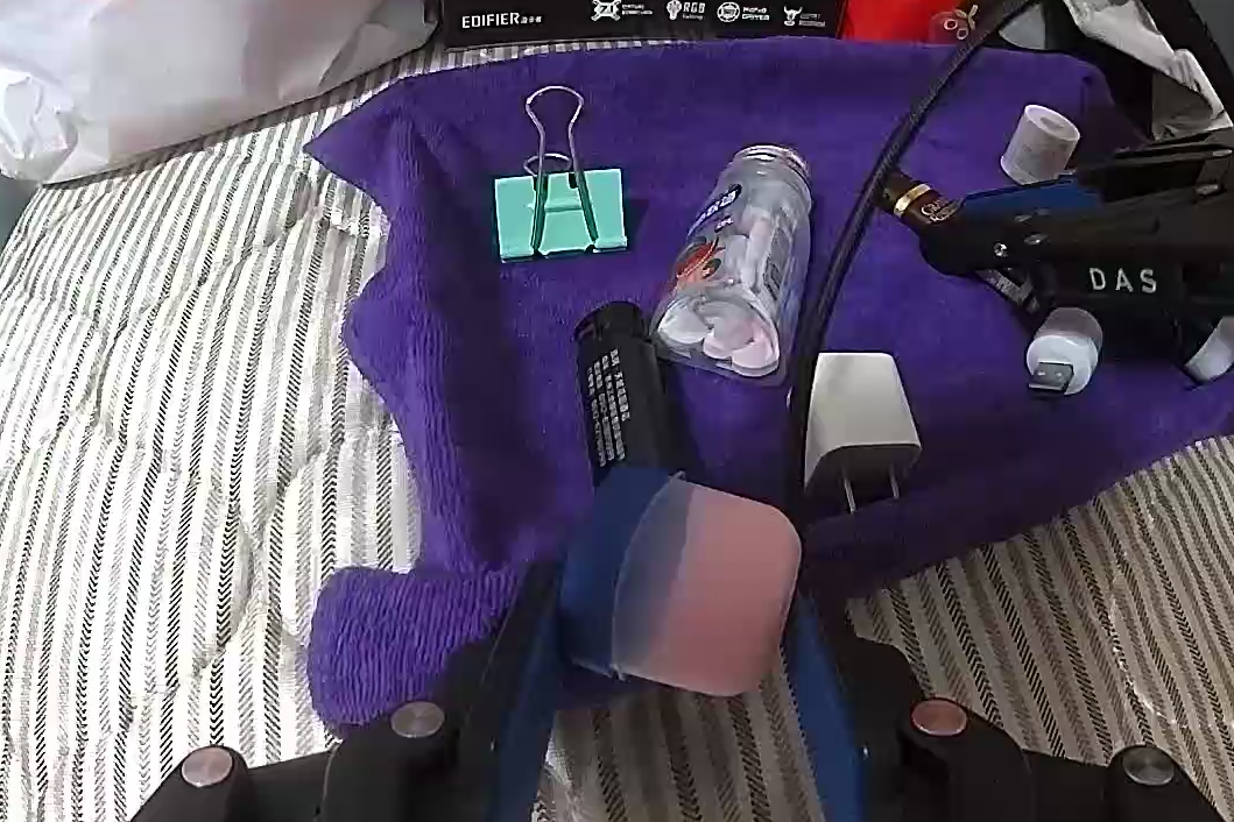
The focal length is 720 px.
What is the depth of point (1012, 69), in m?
0.30
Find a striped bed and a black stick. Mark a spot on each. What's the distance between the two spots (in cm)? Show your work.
Striped bed: pixel (140, 479), depth ≈ 17.1 cm
Black stick: pixel (623, 397), depth ≈ 17.7 cm
Gap in the image plane ≈ 15.0 cm
Depth gap = 17.7 - 17.1 = 0.6 cm
Total distance = √(gap in the image plane² + depth gap²) = √(15.0² + 0.6²) = 15.0 cm
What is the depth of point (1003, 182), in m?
0.29
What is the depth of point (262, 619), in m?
0.15
